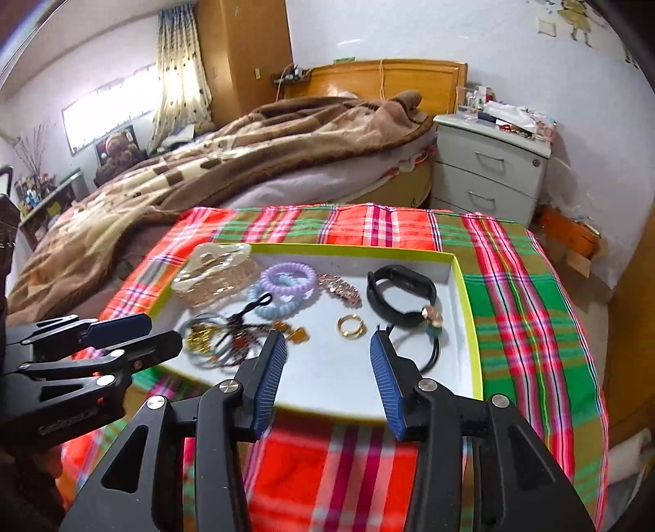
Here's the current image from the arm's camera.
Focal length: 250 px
Q: I need to know which is nearer the camera, the white drawer cabinet @ (491, 168) or the wooden headboard @ (389, 82). Use a full sentence.
A: Checking the white drawer cabinet @ (491, 168) against the wooden headboard @ (389, 82), the one with less depth is the white drawer cabinet.
Q: From where this photo was taken, how far away is the small sparkly clip @ (339, 289)? Use a full sentence.
A: The small sparkly clip @ (339, 289) lies at roughly 235 millimeters from the camera.
Q: Checking: how far is the black wristband @ (401, 292) from the charm @ (432, 319)? Use a full sentence.
A: The straight-line distance between the black wristband @ (401, 292) and the charm @ (432, 319) is 53 millimeters.
Q: Need the closer of the charm @ (432, 319) and the brown blanket @ (245, 155) to the camera. Use a full sentence.
A: When the charm @ (432, 319) and the brown blanket @ (245, 155) are compared by distance to the camera, the closer is the charm.
